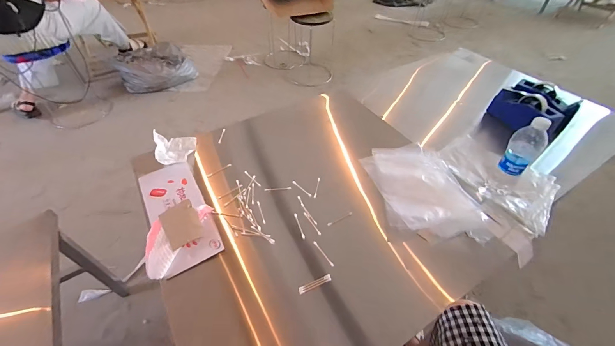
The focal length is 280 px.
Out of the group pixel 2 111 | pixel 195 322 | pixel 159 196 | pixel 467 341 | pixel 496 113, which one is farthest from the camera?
pixel 2 111

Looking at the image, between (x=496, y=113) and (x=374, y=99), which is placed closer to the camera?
(x=496, y=113)

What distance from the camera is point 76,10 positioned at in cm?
166.9

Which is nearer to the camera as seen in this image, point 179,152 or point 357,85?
point 179,152

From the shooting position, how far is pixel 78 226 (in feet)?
4.182

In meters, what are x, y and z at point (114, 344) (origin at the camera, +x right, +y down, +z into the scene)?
(-0.665, 0.593, 0.954)

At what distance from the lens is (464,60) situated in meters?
1.437

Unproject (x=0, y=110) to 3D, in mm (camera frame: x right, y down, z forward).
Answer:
(-2158, -443, 1946)

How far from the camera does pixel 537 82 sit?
97.5 centimetres

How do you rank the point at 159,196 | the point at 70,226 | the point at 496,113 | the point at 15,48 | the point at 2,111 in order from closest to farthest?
the point at 159,196, the point at 496,113, the point at 70,226, the point at 15,48, the point at 2,111

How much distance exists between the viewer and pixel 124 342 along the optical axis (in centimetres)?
96.5

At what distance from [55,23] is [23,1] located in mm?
136

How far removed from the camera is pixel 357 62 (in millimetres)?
2272

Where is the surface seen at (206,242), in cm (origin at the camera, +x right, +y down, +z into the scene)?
(-23.2, 16.1, 63.7)

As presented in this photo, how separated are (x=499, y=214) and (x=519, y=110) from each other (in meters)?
0.457

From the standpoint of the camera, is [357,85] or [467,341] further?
[357,85]

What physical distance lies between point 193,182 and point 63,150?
1661mm

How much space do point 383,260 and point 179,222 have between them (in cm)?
49.1

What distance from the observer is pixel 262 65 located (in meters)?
2.410

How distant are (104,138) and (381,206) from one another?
199.0 centimetres

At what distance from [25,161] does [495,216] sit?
247.7 centimetres

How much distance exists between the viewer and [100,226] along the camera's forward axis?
1.293 meters

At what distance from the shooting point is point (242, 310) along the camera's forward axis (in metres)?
0.558
